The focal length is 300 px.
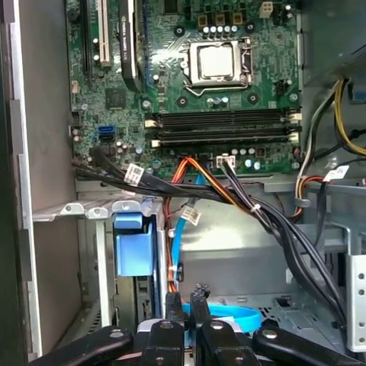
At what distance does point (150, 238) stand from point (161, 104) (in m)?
0.18

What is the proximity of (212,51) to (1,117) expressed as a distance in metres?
0.23

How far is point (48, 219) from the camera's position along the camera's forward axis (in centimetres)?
18.4

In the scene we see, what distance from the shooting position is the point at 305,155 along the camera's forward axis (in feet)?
1.08

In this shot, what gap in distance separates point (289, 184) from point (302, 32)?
168mm

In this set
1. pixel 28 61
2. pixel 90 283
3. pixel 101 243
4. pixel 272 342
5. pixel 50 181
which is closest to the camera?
pixel 272 342

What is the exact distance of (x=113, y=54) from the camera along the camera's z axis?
0.32 m

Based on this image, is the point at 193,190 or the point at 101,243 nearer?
the point at 101,243

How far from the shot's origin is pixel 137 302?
0.639ft

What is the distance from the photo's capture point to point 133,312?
194 millimetres

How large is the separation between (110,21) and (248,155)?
0.668 feet

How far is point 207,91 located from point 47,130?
0.17 metres

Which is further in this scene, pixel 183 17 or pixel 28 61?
pixel 183 17

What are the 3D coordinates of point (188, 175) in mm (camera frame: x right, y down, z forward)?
(5, -8, 329)

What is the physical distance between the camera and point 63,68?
309mm

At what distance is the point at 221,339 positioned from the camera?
102 mm

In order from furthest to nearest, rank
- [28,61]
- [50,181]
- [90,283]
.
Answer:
[90,283] → [50,181] → [28,61]

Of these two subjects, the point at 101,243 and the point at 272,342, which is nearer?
the point at 272,342

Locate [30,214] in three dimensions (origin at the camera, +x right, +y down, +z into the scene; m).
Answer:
(-0.090, 0.019, 0.174)

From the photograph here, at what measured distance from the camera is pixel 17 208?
0.559ft

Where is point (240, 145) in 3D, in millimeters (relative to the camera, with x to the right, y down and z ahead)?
(61, -40, 325)

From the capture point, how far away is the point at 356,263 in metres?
0.19

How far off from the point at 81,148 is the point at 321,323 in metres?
0.30
